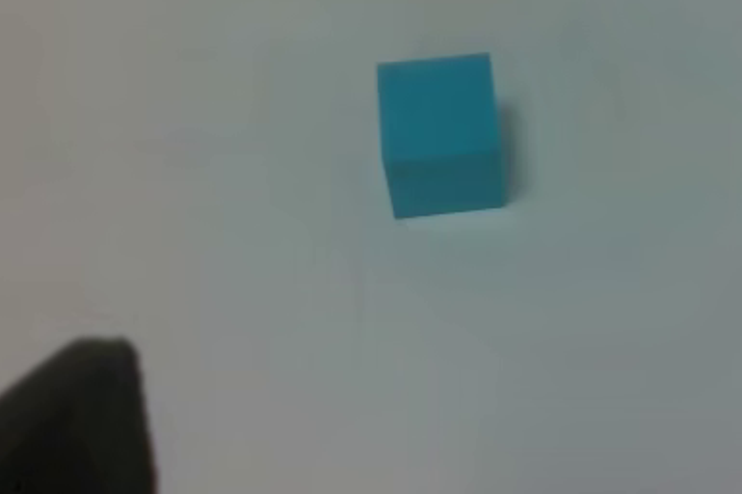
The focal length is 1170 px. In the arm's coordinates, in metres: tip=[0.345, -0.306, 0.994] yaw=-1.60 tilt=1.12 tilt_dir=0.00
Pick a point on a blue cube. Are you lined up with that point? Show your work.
Blue cube: pixel (442, 134)
Where the gripper would land if lowered vertically: below the image
Error right in the image ≈ -0.033 m
Error up in the image ≈ 0.195 m
Image right, in the arm's axes = (cos(yaw), sin(yaw)) = (cos(-1.60), sin(-1.60)) = (-0.029, -1.000)
Image up, in the arm's axes = (-sin(yaw), cos(yaw)) = (1.000, -0.029)
Move = error right × image right + error up × image up = -0.033 × (-0.029, -1.000) + 0.195 × (1.000, -0.029) = (0.196, 0.027) m
Target = tip + move = (0.345, -0.306) + (0.196, 0.027) = (0.541, -0.279) m
Distance to move = √(0.196² + 0.027²) = 0.198 m
Lined up (within 0.02 m)? 0.198 ≥ 0.02, so no
